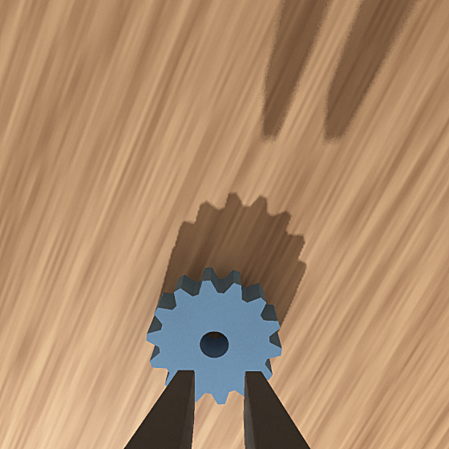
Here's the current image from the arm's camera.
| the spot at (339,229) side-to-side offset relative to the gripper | Right by 4.3 cm |
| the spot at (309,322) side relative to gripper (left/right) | Right |
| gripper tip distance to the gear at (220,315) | 2.7 cm |
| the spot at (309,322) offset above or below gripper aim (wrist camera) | Up by 0.4 cm |
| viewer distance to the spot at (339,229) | 14.5 cm |
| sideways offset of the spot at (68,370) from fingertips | Left by 5.9 cm |
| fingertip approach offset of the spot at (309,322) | 3.8 cm |
